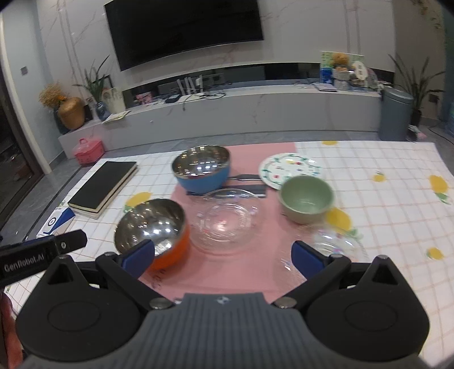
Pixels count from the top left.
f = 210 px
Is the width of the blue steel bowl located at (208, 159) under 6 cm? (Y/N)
N
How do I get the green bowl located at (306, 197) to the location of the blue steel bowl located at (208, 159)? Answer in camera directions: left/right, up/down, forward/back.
18.7 cm left; 8.4 cm up; 9.6 cm forward
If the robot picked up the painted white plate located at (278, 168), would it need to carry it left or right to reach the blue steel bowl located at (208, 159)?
left
